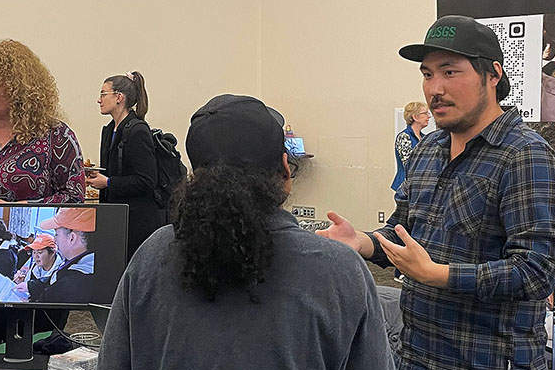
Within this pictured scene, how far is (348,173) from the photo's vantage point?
8.91 m

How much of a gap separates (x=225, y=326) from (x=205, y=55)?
7906mm

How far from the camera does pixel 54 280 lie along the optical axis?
2.46m

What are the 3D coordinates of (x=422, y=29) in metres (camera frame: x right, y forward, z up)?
(1.16, 8.25, 1.24)

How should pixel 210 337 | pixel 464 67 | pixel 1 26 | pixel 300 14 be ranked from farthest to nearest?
pixel 300 14
pixel 1 26
pixel 464 67
pixel 210 337

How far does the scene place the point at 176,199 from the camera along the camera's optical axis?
1302 millimetres

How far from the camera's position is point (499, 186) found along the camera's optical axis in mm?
2089

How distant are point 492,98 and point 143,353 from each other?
1.12 m

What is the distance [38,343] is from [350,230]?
1063mm

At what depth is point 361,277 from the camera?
1.31 meters

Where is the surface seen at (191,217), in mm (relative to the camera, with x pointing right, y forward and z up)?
(-109, 1265, -41)

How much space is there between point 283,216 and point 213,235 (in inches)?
4.9

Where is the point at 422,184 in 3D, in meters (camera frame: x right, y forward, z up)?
(0.32, 2.26, 0.00)

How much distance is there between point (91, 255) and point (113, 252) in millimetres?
55

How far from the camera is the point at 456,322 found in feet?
6.99

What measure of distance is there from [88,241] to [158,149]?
306 cm

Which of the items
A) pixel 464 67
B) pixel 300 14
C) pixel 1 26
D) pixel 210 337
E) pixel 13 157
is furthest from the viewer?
pixel 300 14

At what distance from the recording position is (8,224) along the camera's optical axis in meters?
2.48

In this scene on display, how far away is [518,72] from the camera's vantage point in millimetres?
3588

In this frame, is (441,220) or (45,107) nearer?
(441,220)

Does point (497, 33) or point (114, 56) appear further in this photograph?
point (114, 56)

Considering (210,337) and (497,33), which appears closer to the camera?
(210,337)

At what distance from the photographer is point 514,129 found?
2.13 metres
